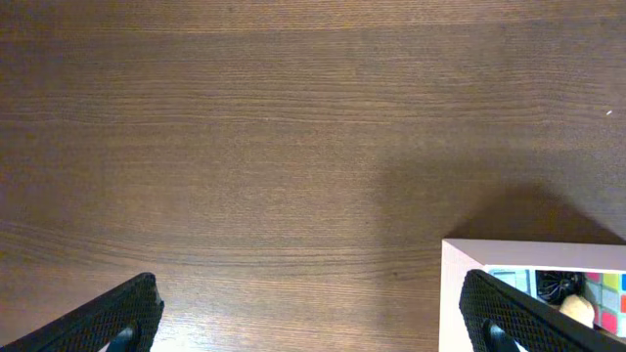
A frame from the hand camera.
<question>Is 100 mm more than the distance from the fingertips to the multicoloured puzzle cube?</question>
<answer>No.</answer>
